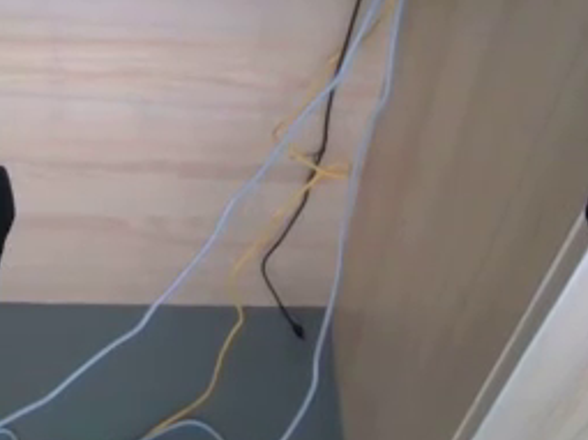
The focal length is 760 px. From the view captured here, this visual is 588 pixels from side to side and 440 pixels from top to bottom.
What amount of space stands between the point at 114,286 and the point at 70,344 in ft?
0.37

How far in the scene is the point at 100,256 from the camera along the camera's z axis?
1181 mm

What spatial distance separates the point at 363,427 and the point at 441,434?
314 mm

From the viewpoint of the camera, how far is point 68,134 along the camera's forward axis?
101.2cm

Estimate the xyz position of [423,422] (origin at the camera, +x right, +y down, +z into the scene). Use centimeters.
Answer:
(12.9, 20.4, 78.0)

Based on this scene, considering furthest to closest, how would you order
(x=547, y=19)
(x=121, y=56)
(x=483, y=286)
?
(x=121, y=56), (x=483, y=286), (x=547, y=19)

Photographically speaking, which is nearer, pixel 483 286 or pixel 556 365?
pixel 556 365

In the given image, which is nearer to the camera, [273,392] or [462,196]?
[462,196]

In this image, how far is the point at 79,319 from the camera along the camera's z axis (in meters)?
1.24

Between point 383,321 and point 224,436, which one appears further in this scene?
point 224,436

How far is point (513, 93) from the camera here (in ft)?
1.94

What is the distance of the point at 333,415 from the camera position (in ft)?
3.84

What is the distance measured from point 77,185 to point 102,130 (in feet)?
0.36

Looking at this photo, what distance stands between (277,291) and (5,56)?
558 millimetres

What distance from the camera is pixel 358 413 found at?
106.5 centimetres

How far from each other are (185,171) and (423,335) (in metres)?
0.43

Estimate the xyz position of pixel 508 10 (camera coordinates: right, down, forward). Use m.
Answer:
(0.165, -0.160, 0.607)

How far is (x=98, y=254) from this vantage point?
117.6 centimetres

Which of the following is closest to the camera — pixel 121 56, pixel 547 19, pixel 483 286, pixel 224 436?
pixel 547 19

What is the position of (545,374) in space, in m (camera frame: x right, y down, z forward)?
(0.182, 0.113, 0.571)

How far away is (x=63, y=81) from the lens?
95.1cm

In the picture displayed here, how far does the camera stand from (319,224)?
3.738 ft

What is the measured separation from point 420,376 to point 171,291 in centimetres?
56.2
